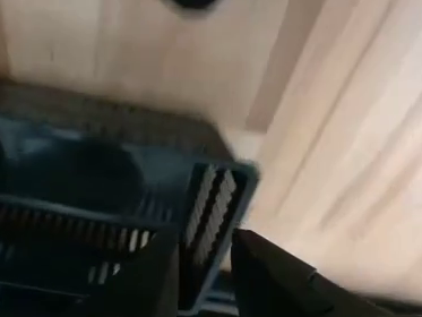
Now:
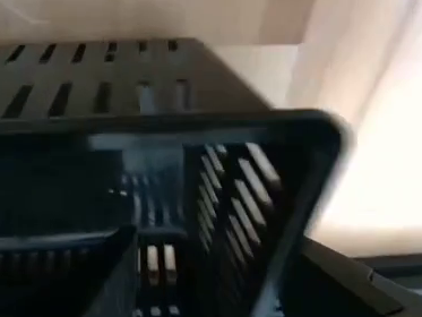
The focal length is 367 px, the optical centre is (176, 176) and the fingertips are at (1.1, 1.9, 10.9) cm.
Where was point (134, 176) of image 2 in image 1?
[147, 185]
